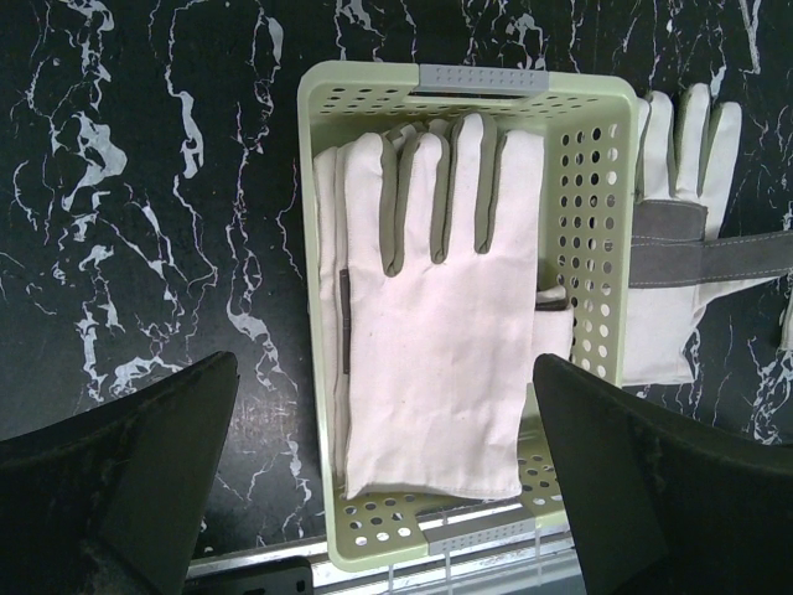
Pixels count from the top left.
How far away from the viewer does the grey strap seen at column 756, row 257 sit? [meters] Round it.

About 0.40 meters.

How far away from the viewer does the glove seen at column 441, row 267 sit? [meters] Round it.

About 0.33 meters.

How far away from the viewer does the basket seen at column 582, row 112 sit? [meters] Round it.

About 0.32 meters.

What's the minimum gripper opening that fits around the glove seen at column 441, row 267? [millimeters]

About 127 millimeters.

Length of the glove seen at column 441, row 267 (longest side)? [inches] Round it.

About 9 inches.

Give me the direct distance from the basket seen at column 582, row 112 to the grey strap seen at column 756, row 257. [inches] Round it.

About 9 inches.

